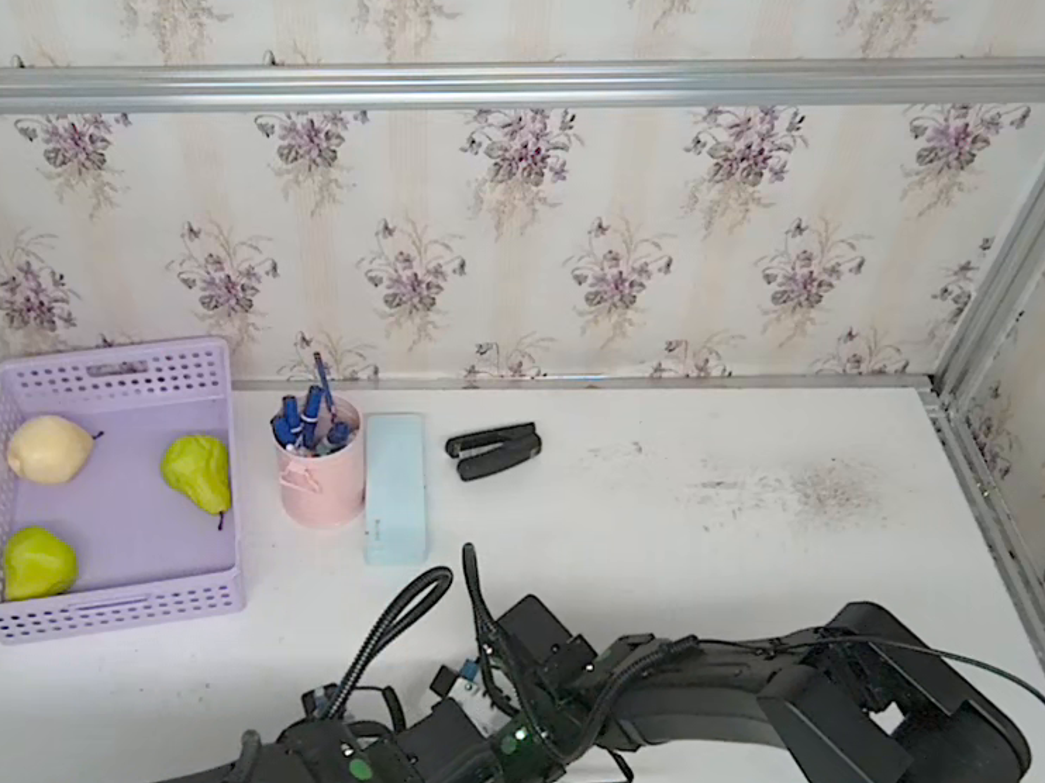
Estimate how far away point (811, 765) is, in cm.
54.2
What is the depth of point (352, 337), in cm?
121.8
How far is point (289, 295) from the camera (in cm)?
118.1
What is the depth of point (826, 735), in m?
0.53
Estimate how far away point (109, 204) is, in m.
1.08
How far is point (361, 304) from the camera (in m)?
1.19
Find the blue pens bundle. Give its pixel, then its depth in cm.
(314, 424), 107.5 cm
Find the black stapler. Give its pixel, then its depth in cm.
(495, 448), 113.4 cm
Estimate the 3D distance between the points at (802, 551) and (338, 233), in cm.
60.2
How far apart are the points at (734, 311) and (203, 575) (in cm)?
68.2
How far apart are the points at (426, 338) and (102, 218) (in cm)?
38.3
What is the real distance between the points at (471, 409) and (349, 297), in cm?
19.7
